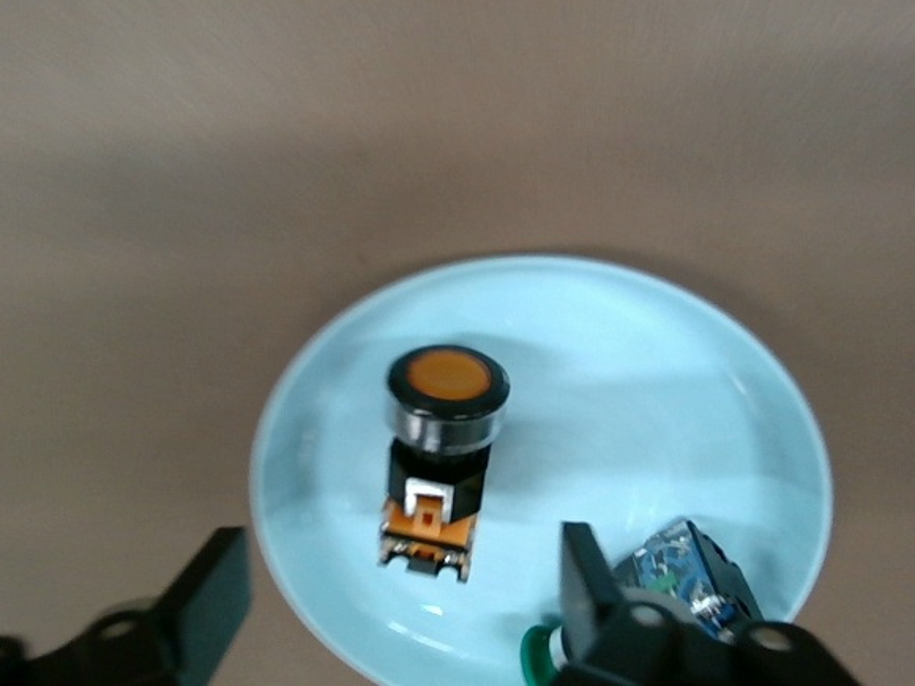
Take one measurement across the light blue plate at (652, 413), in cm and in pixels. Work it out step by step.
Real span: about 18.0 cm
Opposite edges: (258, 530), (802, 397)
Span in pixels = sqrt((802 - 258)^2 + (530 - 397)^2) = 560 px
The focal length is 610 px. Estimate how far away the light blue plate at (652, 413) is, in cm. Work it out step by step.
Distance from the camera = focal length * real span / span in pixels = 610 * 18.0 / 560 = 19.6 cm
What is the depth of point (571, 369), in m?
0.198
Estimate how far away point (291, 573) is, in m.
0.220
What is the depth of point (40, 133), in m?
0.193
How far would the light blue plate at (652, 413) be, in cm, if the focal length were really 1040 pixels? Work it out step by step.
Distance from the camera = focal length * real span / span in pixels = 1040 * 18.0 / 560 = 33.4 cm
